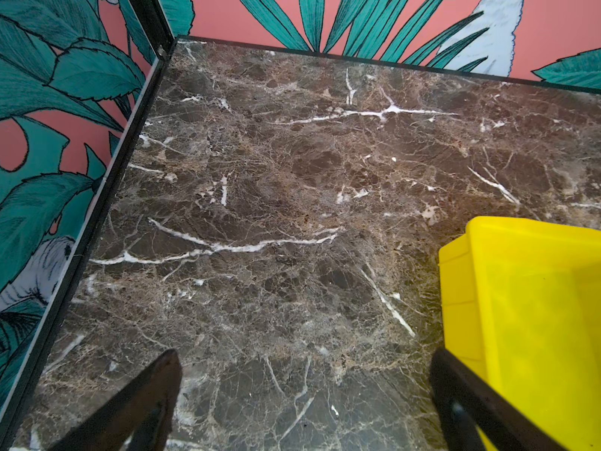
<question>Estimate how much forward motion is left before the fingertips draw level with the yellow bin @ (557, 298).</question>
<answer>156 mm</answer>
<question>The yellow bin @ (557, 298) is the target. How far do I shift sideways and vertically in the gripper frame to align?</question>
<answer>right by 294 mm; down by 119 mm</answer>
